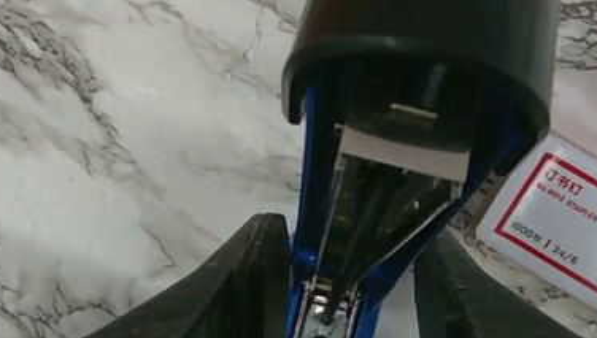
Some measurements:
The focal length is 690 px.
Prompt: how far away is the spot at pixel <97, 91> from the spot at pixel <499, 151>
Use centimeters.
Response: The straight-line distance between the spot at pixel <499, 151> and the spot at pixel <97, 91> is 15.4 centimetres.

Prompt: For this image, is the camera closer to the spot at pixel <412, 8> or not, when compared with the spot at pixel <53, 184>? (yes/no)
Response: Yes

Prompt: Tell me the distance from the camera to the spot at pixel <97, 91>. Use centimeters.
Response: From the viewpoint of this photo, the spot at pixel <97, 91> is 23.2 centimetres away.

